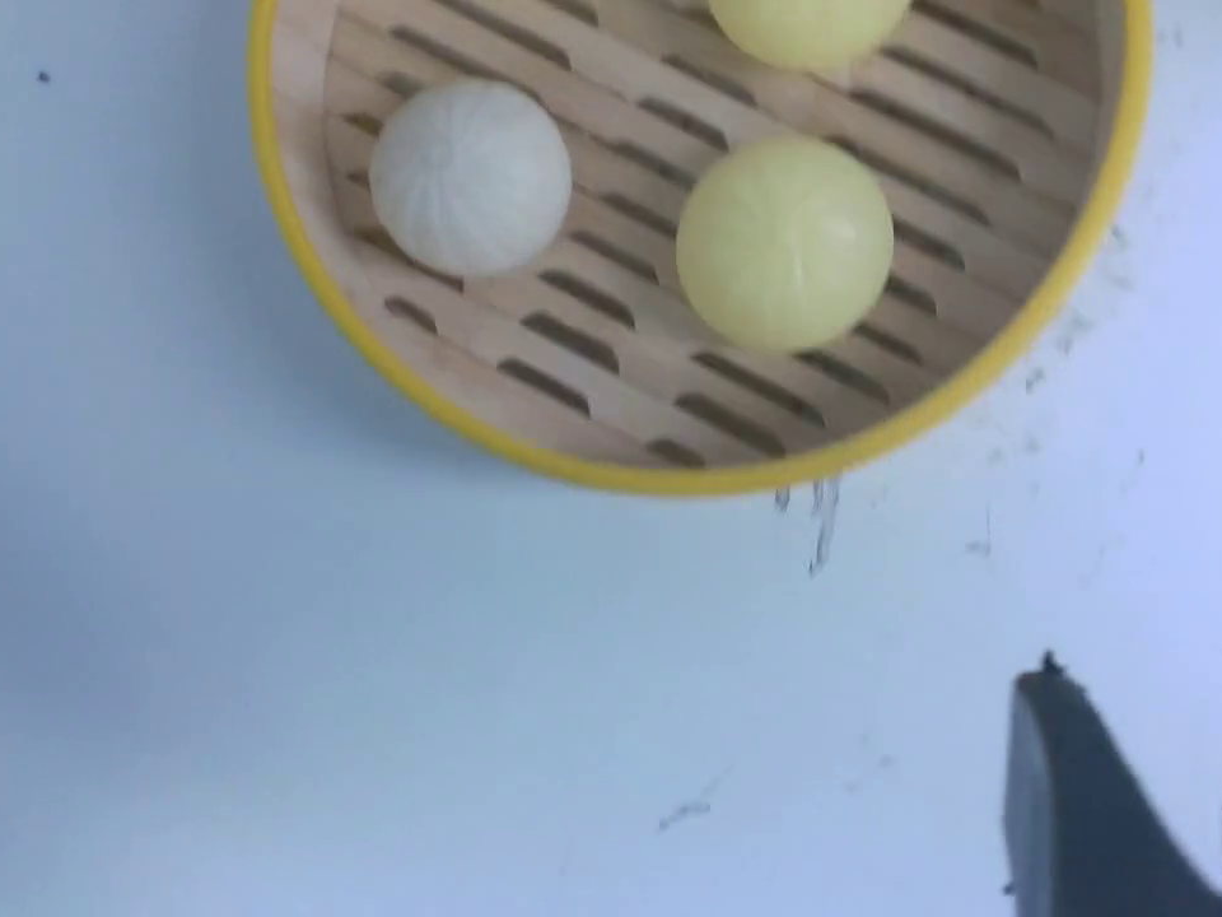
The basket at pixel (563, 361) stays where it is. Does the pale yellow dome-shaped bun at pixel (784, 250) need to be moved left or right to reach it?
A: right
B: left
B

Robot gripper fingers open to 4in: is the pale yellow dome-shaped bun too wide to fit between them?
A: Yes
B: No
B

